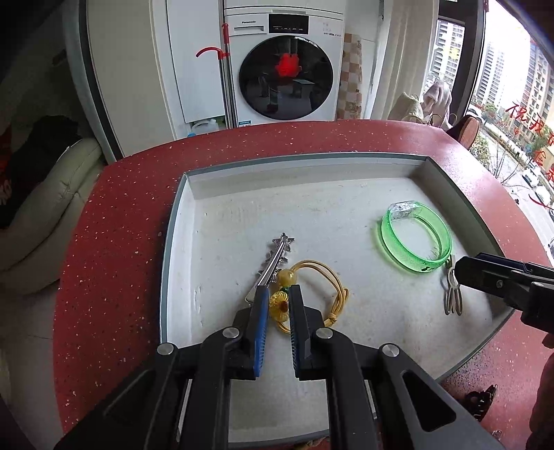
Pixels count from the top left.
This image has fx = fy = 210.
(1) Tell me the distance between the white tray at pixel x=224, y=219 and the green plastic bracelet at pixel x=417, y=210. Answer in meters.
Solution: 0.193
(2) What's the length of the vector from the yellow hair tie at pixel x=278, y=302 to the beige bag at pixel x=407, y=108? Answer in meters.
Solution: 0.902
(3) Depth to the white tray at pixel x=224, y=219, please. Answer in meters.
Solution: 0.189
